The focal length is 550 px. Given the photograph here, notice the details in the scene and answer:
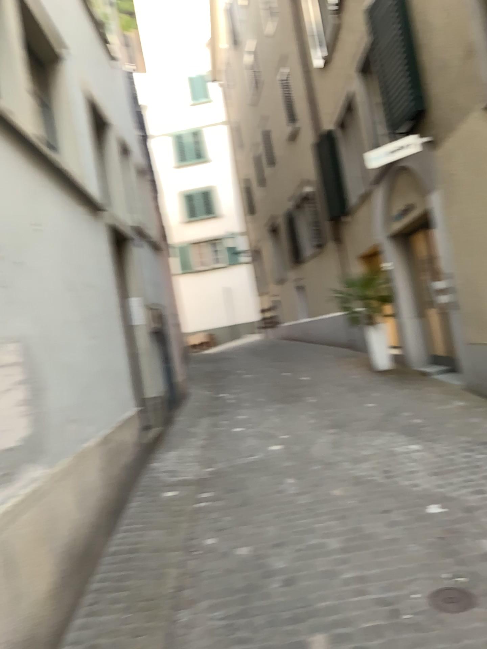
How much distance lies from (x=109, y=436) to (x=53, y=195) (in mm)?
1762

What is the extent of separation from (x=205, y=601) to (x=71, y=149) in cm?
391

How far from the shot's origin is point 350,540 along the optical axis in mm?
3002

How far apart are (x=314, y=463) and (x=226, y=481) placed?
0.72m

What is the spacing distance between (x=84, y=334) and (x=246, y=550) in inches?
70.1

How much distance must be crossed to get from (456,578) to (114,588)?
1.70 m

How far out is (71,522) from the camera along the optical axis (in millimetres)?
2820

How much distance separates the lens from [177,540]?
132 inches

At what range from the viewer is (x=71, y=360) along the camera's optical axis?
11.1 feet

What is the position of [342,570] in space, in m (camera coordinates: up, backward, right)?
(-1.23, -2.71, 0.49)

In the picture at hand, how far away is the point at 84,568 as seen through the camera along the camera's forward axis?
291 cm

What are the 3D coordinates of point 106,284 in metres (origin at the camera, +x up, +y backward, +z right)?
(0.35, -4.94, -1.25)

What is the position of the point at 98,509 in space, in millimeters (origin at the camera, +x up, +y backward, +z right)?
(-1158, -3379, -901)

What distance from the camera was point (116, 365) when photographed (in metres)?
4.77

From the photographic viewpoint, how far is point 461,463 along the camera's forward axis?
3.85 metres

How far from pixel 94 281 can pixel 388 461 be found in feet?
8.81

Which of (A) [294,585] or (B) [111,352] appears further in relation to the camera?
(B) [111,352]

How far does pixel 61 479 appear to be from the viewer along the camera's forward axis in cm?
276

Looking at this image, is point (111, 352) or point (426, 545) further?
point (111, 352)

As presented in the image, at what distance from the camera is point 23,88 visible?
369 cm
